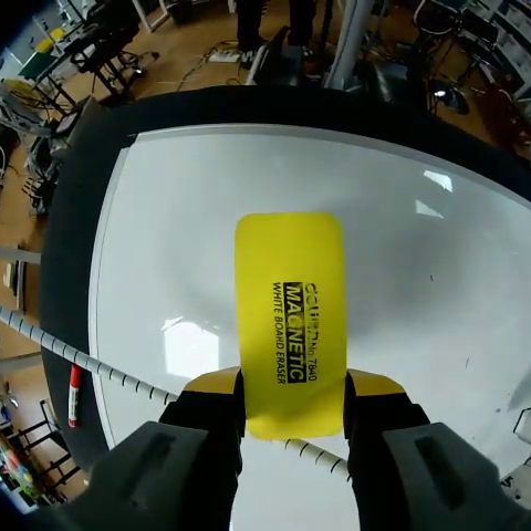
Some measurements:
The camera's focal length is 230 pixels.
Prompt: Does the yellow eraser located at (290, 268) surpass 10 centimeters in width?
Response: No.

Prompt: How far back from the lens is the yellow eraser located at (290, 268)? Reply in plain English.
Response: From the lens, the yellow eraser located at (290, 268) is about 3.7 inches away.

